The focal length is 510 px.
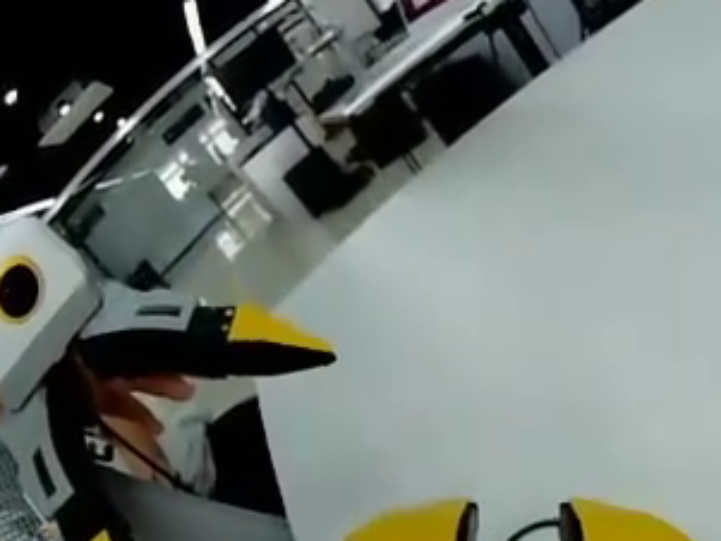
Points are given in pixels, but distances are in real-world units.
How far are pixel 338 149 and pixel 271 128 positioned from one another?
1.857 ft

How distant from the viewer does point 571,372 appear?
20.2 cm

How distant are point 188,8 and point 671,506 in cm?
505.0

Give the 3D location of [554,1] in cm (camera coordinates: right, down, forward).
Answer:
(71.7, -110.1, 172.9)

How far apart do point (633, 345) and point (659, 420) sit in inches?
1.64

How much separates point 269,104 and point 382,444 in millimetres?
3821

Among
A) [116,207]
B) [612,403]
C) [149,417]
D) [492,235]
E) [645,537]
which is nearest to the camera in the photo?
[645,537]

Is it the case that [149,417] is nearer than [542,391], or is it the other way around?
[542,391]

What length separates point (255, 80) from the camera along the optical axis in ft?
11.448

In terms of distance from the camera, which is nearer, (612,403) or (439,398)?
(612,403)

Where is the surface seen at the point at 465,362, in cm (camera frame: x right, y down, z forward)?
(5.4, 4.9, 25.8)

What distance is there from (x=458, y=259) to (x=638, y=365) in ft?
0.589

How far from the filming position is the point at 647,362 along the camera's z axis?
17.5 centimetres

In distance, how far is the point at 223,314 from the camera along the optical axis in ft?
0.759

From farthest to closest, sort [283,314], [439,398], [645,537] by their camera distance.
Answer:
[283,314] → [439,398] → [645,537]

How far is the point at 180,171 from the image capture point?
16.328 ft

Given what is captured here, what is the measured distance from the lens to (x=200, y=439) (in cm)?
93.2

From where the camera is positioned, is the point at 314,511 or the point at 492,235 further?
the point at 492,235

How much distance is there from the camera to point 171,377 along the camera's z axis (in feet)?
0.842

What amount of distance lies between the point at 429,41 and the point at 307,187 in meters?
3.302

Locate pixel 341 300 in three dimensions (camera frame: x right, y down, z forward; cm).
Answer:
(-1.7, 2.5, 43.4)

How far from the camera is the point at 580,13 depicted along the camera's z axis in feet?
5.582

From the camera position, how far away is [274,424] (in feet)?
1.170
